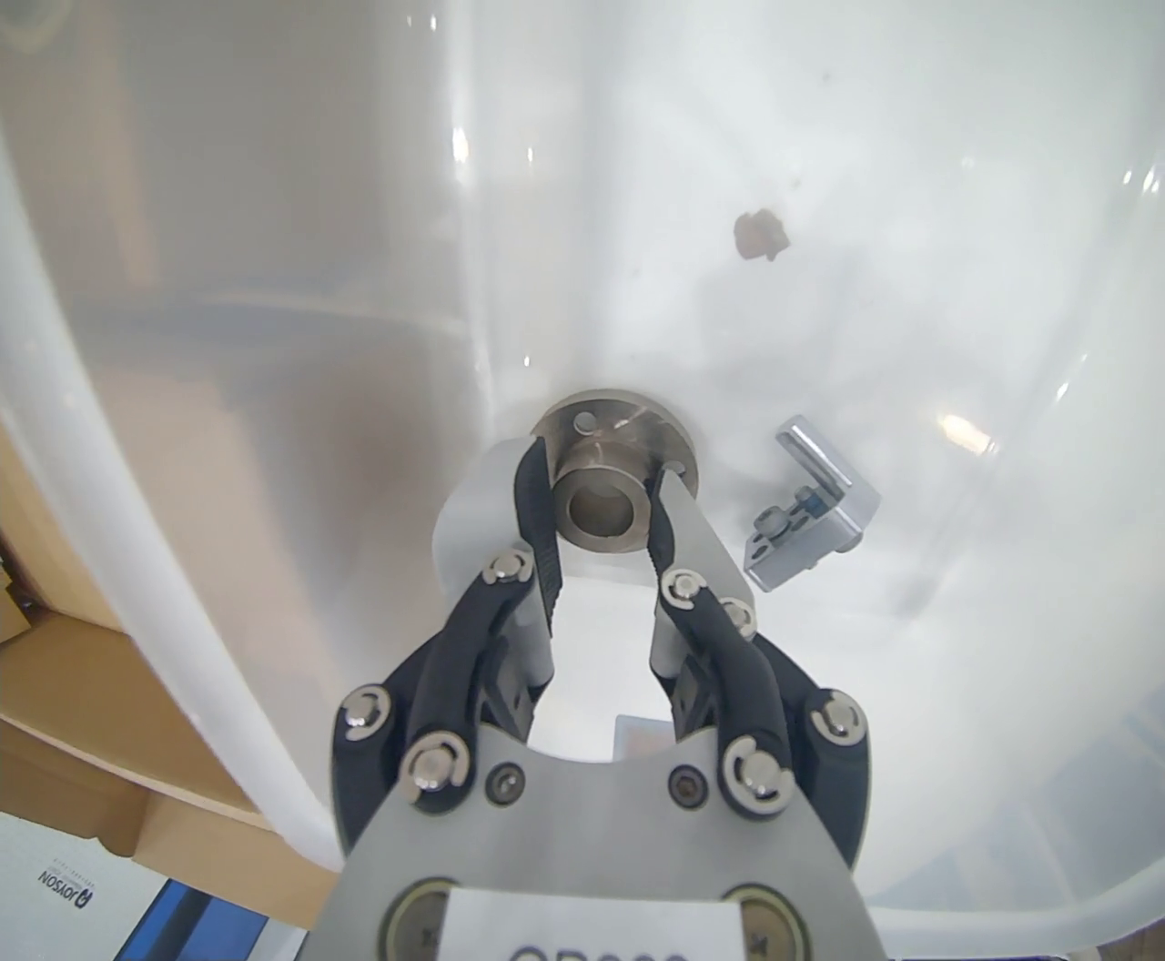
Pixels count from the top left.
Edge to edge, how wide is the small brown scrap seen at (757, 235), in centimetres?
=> 1.2 centimetres
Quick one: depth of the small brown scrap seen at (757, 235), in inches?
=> Maybe 4.1 inches.
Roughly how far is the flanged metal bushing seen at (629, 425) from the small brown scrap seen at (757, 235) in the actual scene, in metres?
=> 0.057 metres or so.
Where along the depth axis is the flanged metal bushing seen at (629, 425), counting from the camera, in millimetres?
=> Its depth is about 125 millimetres.
